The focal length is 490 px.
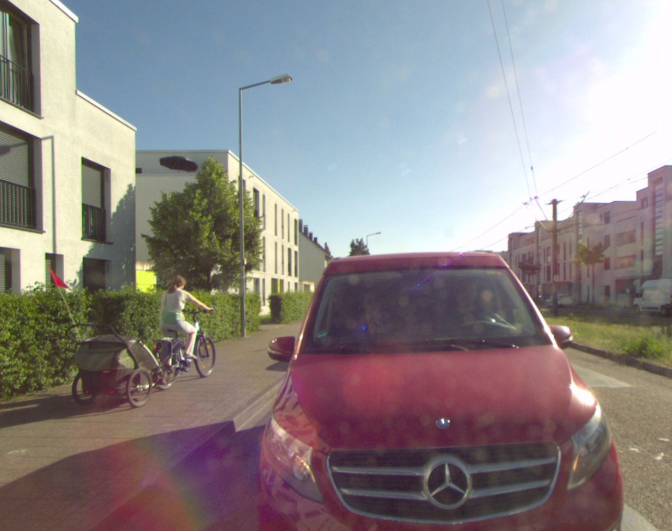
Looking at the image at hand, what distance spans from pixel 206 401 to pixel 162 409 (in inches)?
26.4

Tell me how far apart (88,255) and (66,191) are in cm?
186

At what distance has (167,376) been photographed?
7585 millimetres

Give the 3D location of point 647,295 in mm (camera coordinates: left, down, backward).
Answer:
(-21634, 2033, -30959)

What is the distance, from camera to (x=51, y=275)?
14.0 metres

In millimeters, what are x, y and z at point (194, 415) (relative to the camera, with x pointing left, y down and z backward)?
(1812, 2023, -6737)

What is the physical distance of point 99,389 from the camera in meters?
6.29

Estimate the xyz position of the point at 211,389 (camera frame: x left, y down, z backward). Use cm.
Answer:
(199, 211, -846)

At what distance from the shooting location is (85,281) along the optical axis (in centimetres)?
1548

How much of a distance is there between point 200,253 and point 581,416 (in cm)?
1561

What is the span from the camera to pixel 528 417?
2269 mm

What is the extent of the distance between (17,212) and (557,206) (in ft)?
86.3

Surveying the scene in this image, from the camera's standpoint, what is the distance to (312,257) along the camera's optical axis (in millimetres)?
63223

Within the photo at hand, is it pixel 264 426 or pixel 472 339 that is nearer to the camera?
pixel 264 426

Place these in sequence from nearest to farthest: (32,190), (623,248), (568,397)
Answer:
(568,397) → (32,190) → (623,248)

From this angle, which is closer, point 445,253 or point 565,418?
point 565,418

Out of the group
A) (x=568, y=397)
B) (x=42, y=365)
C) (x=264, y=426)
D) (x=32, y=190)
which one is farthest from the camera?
(x=32, y=190)

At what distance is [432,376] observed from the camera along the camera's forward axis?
109 inches

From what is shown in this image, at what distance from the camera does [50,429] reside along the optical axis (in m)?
6.14

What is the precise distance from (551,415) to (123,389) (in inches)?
220

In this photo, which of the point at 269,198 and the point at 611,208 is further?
the point at 611,208

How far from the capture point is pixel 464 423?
2.21 metres

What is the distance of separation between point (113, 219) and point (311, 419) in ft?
51.8
